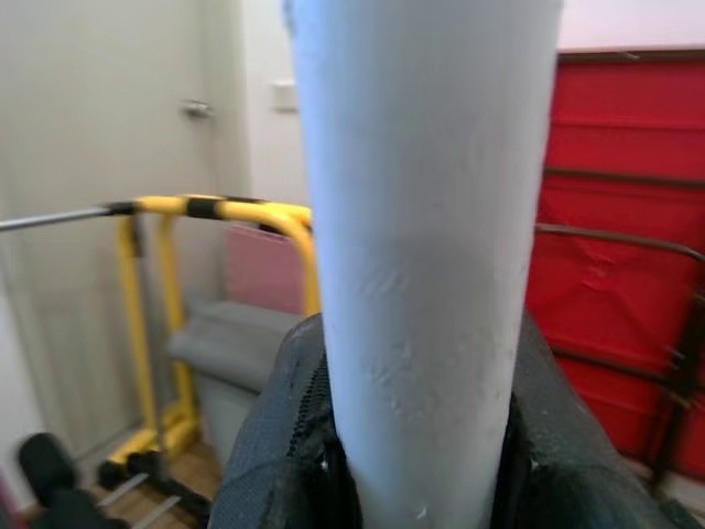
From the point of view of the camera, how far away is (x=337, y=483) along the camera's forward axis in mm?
61

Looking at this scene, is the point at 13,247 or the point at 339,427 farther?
the point at 13,247

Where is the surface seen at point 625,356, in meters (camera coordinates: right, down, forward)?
(0.556, 0.198, 0.908)

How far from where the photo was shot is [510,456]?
6.1cm

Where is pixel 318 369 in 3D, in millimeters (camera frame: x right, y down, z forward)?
(-5, 17, 69)

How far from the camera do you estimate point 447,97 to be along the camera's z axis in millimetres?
48

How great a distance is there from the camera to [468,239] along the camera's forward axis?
5.5 cm

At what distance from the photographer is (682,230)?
0.813 m

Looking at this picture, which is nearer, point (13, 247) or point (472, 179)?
point (472, 179)

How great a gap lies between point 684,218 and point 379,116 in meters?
0.969

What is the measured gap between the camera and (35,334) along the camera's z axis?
3.199 ft

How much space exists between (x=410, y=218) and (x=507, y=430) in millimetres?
34

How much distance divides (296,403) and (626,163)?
0.945 m

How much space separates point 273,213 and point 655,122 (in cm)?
72.1

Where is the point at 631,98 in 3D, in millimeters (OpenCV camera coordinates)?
(508, -293, 810)

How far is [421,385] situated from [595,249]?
3.126 feet

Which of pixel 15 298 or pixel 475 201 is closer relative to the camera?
pixel 475 201

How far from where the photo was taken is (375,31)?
0.047m

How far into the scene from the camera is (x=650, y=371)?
89.0 centimetres

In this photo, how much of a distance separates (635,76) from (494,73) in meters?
0.949

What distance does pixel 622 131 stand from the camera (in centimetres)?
82.1
